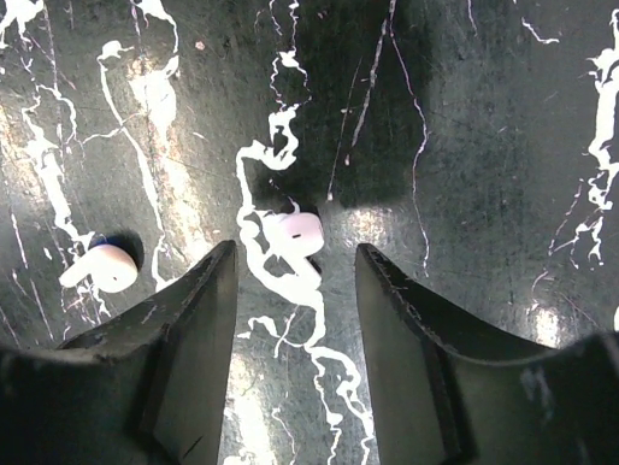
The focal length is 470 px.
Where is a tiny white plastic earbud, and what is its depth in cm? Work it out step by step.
Location: (110, 266)
Edge pixels: (97, 286), (102, 245)
Apparent size = √((102 − 97)² + (286 − 245)²) = 41 px
Physical size ≈ 1.5 cm
Distance = focal length × physical size ÷ apparent size = 470 × 1.5 ÷ 41 = 17.2 cm
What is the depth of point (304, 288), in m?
0.182
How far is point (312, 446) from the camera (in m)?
0.217
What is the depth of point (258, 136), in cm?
15.9
